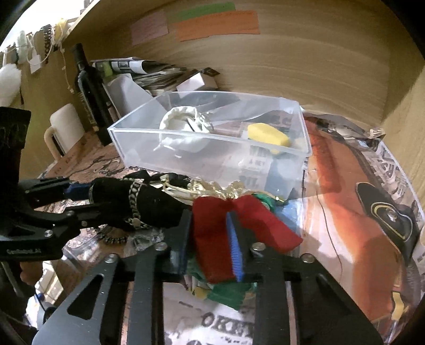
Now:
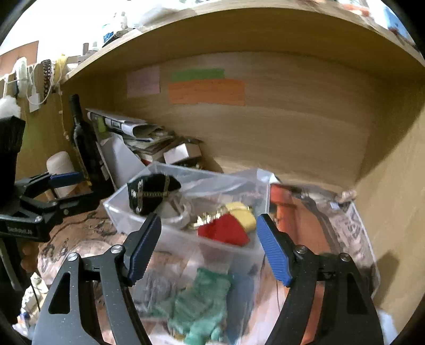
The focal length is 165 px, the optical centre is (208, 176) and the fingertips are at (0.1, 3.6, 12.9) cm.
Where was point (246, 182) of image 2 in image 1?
[269, 111]
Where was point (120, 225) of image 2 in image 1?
[127, 157]
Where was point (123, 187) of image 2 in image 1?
[133, 111]
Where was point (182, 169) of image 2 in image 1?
[198, 93]
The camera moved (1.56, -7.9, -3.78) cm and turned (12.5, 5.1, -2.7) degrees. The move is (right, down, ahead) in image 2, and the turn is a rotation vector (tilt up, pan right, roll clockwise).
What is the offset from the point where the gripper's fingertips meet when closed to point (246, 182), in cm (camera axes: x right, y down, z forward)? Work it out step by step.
Same point in image 1: (269, 111)
Lens distortion: too large to triangulate
Depth by eye ~ 31.0 cm
Right of the camera ~ 7.3 cm
Down from the camera ~ 1.3 cm
Offset = (right, down, depth) - fingertips = (7.3, 1.3, 31.0) - (0.1, 3.6, 12.9) = (7.2, -2.3, 18.1) cm
Would the fingertips close on that exact spot? no
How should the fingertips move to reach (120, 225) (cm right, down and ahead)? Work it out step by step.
Same point in image 1: (127, 157)
Lens distortion: too large to triangulate
Depth by eye ~ 26.3 cm
Right of the camera ~ -16.4 cm
Down from the camera ~ 9.3 cm
Offset = (right, down, depth) - fingertips = (-16.4, 9.3, 26.3) - (0.1, 3.6, 12.9) = (-16.5, 5.7, 13.4) cm
Would the fingertips close on that exact spot? no
